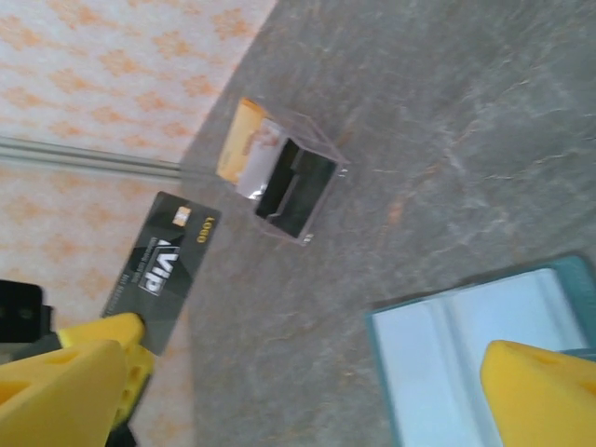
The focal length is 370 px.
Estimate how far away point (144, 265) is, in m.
0.213
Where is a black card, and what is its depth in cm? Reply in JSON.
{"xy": [170, 247], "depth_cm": 21.1}
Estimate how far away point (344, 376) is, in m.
0.324
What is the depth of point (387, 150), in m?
0.298
